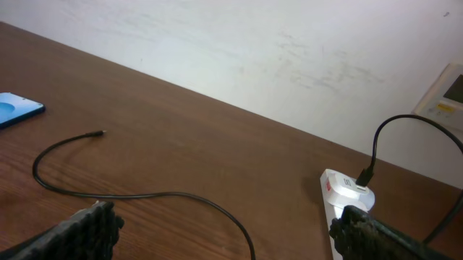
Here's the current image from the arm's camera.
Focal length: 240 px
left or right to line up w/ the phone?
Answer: left
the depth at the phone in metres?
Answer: 0.365
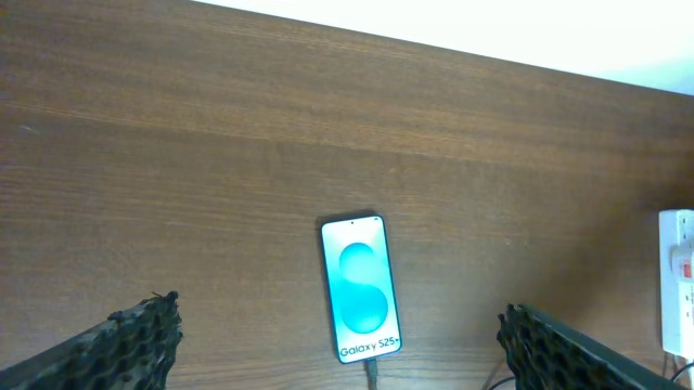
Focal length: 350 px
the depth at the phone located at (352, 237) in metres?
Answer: 0.398
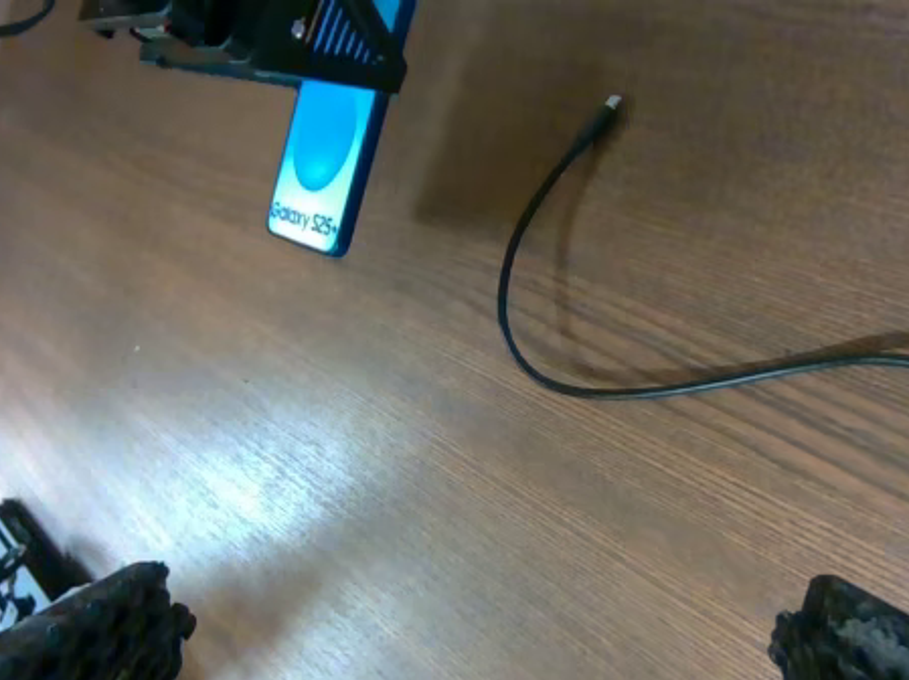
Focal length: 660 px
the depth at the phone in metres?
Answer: 0.317
